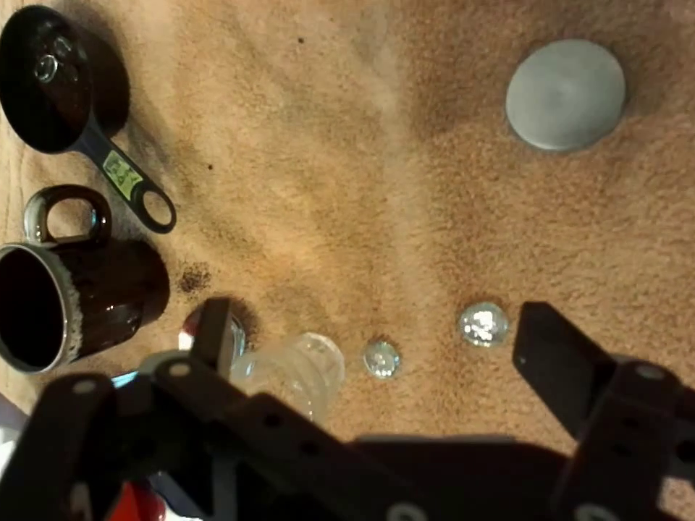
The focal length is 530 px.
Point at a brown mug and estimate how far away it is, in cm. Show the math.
Pixel: (75, 290)
Edges: (20, 243), (117, 344)
Apparent size = √((117 − 20)² + (344 − 243)²) = 140 px
Actual size ≈ 7.9 cm
Depth = focal length × actual size / apparent size = 530 × 7.9 / 140 = 29.9 cm
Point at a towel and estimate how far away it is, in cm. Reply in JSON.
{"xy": [374, 212], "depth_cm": 26.9}
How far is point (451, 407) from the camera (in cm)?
26.5
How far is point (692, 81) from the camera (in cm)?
19.8
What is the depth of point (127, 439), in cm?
11.2
